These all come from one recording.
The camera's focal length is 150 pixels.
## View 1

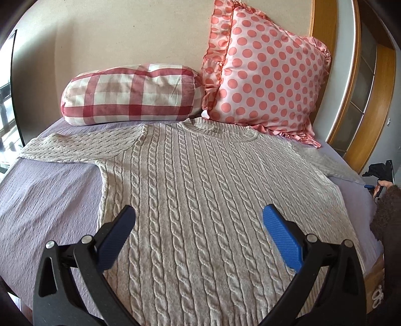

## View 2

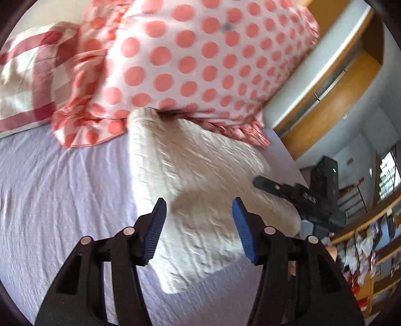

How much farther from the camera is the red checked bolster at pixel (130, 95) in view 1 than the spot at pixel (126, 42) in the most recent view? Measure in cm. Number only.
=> 19.6
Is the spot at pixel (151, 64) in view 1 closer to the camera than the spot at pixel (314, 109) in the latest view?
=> yes
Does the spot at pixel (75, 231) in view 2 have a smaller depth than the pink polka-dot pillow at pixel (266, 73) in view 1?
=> yes
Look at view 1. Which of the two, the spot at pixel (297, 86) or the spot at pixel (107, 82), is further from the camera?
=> spot at pixel (297, 86)
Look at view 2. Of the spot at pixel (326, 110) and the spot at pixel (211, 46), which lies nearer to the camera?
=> spot at pixel (211, 46)
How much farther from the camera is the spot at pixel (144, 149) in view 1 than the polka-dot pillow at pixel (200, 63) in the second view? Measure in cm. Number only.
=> 8.9
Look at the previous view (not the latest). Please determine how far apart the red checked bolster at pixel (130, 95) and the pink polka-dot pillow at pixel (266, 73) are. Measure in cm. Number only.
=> 37.6
